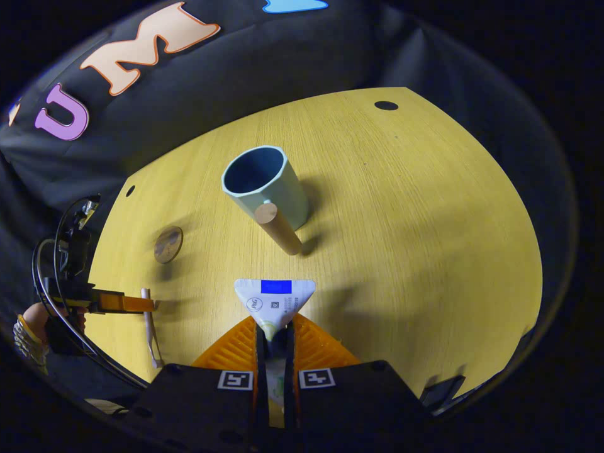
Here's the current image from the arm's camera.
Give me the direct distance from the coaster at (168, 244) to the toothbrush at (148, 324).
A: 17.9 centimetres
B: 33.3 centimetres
A: 17.9 centimetres

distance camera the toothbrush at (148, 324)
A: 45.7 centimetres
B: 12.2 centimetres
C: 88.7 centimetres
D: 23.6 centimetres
D: 23.6 centimetres

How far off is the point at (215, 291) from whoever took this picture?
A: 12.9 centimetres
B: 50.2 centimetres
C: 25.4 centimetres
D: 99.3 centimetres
C: 25.4 centimetres

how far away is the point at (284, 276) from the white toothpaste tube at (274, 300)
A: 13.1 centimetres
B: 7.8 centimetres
A: 13.1 centimetres

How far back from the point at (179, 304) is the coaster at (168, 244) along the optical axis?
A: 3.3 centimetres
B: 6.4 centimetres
B: 6.4 centimetres

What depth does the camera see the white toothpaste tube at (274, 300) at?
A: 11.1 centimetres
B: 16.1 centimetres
A: 11.1 centimetres

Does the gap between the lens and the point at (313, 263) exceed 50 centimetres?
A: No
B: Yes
A: No

